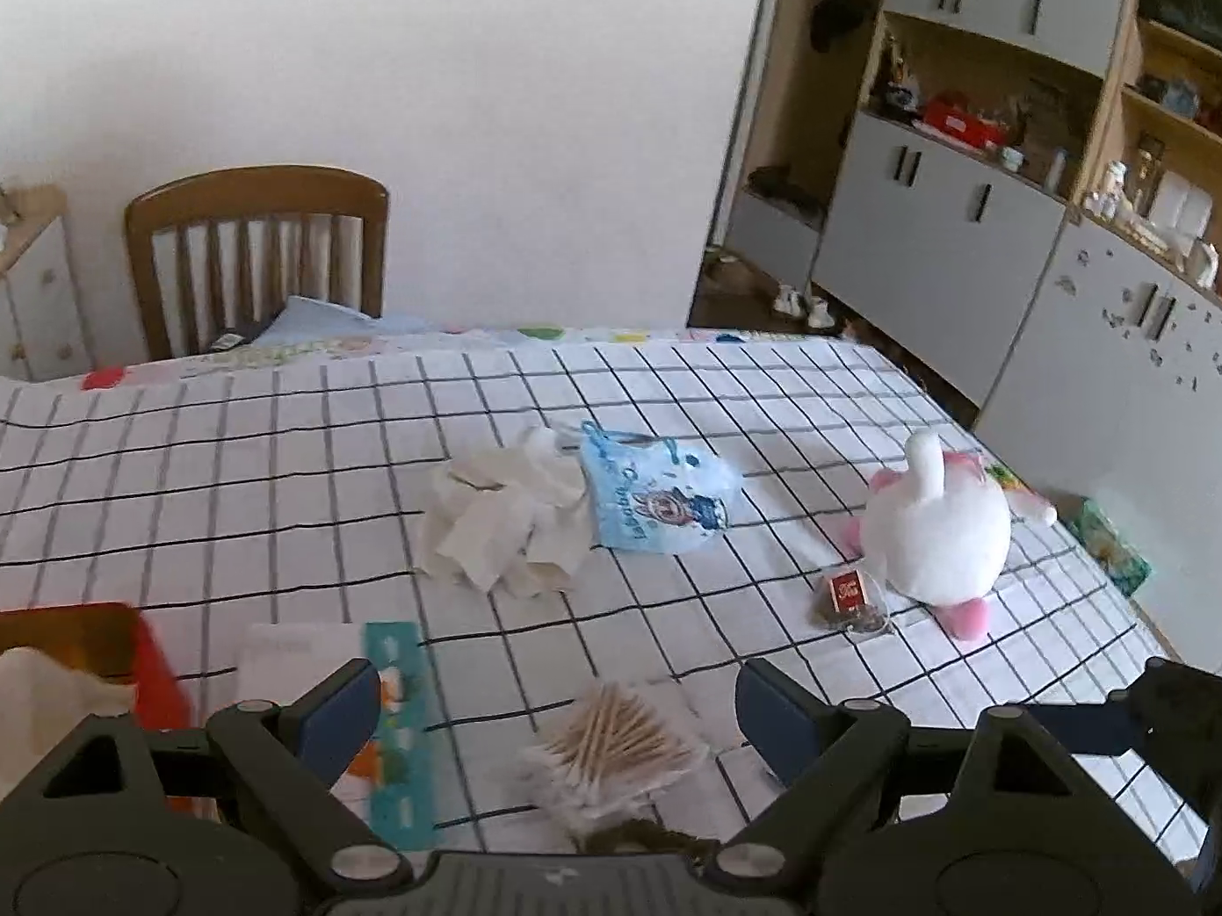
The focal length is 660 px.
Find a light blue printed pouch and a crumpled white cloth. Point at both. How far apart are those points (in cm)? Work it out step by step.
Light blue printed pouch: at (654, 498), depth ~ 40.6 cm
Crumpled white cloth: at (501, 520), depth ~ 35.8 cm
Offset in the image plane ~ 9.2 cm
Depth offset = 40.6 - 35.8 = 4.8 cm
Total distance = sqrt(offset in the image plane**2 + depth offset**2) = sqrt(9.2**2 + 4.8**2) = 10.4 cm
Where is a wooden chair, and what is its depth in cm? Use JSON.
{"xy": [259, 256], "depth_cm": 96.7}
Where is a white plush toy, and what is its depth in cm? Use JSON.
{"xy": [940, 533], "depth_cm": 33.6}
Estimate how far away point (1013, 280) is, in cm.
164.1
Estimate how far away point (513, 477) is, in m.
0.387
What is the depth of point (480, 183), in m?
1.074
